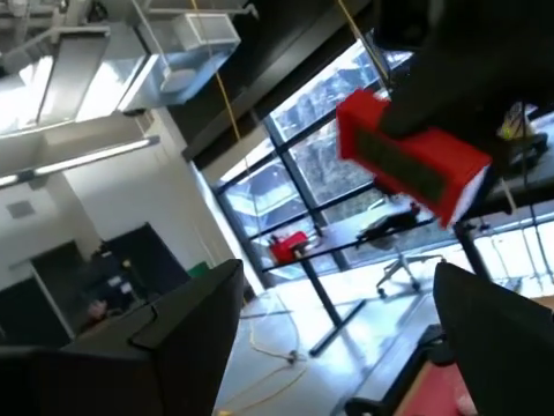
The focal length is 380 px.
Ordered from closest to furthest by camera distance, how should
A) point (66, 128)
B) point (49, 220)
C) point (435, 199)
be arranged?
point (435, 199), point (66, 128), point (49, 220)

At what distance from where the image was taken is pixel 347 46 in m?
3.274

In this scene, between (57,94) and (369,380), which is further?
(57,94)

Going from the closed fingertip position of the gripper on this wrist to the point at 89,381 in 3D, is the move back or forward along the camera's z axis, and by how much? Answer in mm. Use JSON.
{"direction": "back", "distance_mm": 63}

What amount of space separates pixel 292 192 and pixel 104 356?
4.343 metres

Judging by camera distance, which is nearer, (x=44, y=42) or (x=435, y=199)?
(x=435, y=199)

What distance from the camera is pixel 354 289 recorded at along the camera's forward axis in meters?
3.657

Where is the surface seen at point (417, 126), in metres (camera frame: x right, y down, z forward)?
(0.052, -0.030, 0.136)

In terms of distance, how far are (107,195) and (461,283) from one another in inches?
208.93

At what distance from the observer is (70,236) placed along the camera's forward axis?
501.9cm

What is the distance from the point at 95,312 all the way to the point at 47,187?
104.11 inches

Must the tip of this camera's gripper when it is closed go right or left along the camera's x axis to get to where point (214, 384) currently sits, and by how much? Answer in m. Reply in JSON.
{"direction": "left", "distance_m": 0.032}

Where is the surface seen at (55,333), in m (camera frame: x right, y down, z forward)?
(-2.351, 1.340, 4.116)

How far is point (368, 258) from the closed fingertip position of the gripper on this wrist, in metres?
4.121

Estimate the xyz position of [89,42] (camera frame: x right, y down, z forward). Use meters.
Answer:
(-1.260, -1.119, 2.606)

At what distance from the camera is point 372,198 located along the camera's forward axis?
3737mm

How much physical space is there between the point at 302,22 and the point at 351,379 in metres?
2.963

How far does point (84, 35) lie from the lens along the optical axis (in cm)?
253.1

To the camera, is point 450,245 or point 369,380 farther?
point 450,245

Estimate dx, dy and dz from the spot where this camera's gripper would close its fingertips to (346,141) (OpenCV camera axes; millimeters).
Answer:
(14, -50, 59)

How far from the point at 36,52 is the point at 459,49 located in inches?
117.89

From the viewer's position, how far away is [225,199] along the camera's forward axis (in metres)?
5.204

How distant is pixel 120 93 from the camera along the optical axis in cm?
340.4

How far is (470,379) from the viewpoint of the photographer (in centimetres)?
8.3

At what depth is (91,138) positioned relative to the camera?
4377mm

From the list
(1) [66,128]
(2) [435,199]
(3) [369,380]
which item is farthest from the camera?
(1) [66,128]

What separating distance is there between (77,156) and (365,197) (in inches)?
117.45
